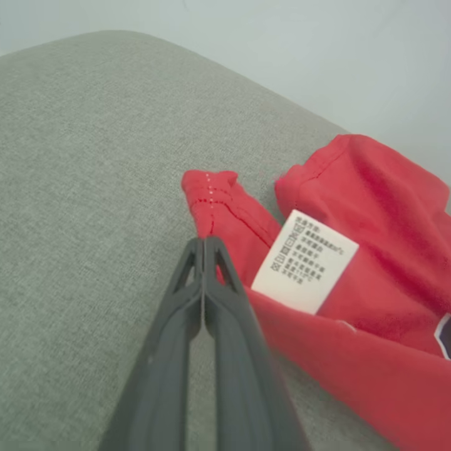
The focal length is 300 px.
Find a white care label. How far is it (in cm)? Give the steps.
Pixel: (305, 262)
Opposite edges: (283, 303), (326, 226)
Size in the image = sqrt((326 - 283)**2 + (303 - 226)**2) = 88 px
Actual size ~ 3.4 cm
Depth = focal length * actual size / size in the image = 300 * 3.4 / 88 = 11.6 cm
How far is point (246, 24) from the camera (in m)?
0.49
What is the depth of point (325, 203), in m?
0.22
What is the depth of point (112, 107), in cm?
25.2
